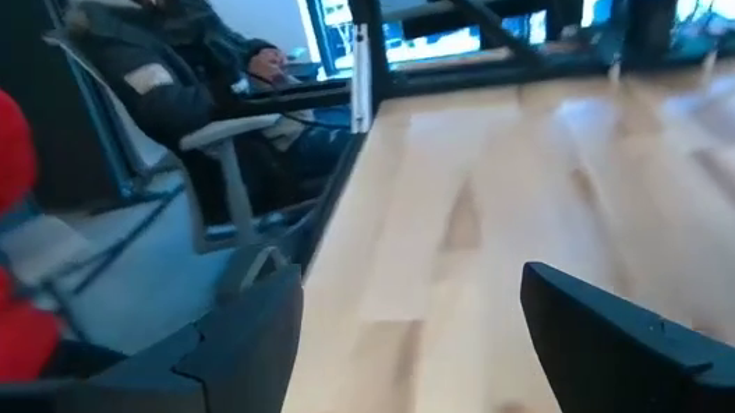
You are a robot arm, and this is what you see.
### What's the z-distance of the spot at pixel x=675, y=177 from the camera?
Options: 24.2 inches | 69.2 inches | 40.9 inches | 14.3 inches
14.3 inches

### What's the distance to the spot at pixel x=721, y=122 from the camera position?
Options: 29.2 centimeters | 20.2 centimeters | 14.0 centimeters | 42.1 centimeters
42.1 centimeters

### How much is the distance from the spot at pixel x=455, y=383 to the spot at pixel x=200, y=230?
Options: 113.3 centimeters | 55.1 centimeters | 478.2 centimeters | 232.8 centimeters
113.3 centimeters

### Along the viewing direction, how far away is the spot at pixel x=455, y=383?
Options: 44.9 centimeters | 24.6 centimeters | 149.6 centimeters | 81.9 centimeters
24.6 centimeters

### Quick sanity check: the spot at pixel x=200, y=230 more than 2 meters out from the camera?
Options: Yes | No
No

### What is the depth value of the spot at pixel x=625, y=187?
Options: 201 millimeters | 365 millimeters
365 millimeters

